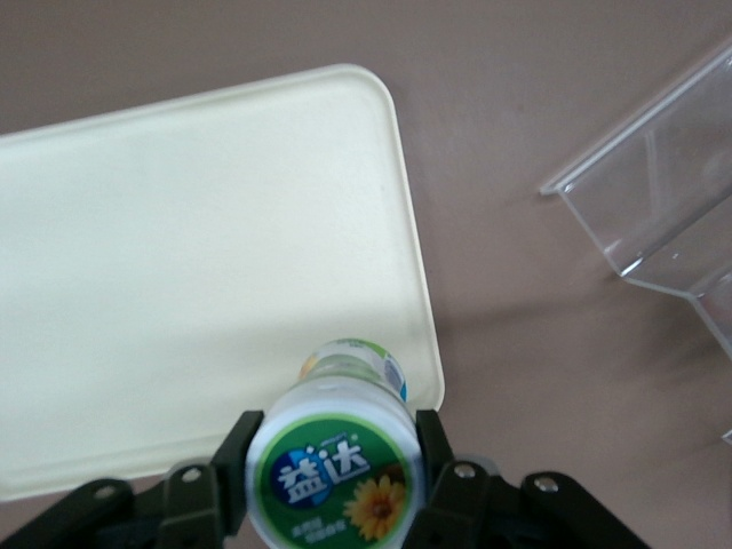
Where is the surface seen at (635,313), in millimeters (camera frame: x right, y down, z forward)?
(195, 29, 323)

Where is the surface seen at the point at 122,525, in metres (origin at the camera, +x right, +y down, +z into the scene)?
(-0.054, 0.055, 0.095)

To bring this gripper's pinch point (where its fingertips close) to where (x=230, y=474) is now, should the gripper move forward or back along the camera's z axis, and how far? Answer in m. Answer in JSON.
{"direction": "back", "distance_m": 0.042}

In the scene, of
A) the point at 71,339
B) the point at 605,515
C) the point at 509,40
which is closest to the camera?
the point at 605,515

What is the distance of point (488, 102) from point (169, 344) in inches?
11.56

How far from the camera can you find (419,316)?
0.322 m

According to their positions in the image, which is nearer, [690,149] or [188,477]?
[188,477]

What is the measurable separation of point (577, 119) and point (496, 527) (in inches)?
11.75

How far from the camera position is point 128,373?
33.2cm

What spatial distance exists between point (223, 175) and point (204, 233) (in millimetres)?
45

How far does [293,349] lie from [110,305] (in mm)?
142

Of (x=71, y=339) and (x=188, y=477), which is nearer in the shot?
(x=188, y=477)

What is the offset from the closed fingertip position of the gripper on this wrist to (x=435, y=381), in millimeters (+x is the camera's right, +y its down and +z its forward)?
(57, 25, 170)

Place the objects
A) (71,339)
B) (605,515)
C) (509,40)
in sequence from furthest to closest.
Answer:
1. (71,339)
2. (509,40)
3. (605,515)

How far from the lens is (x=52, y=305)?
1.083ft

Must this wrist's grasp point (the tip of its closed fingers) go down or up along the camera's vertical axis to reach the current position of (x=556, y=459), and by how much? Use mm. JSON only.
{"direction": "down", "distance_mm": 87}

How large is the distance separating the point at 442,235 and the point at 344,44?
0.500 feet

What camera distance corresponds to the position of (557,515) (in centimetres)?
8.8

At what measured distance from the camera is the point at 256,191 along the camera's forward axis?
0.318m

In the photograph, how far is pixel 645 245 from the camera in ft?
1.043

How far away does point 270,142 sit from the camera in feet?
1.033

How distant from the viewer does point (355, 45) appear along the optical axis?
0.311 metres

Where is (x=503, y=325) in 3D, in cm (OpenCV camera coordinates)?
(9.8, 3.7, 32.6)

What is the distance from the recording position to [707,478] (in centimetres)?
33.2

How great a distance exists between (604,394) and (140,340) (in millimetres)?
351

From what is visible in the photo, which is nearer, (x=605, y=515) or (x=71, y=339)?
(x=605, y=515)

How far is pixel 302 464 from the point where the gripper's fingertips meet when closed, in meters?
0.031
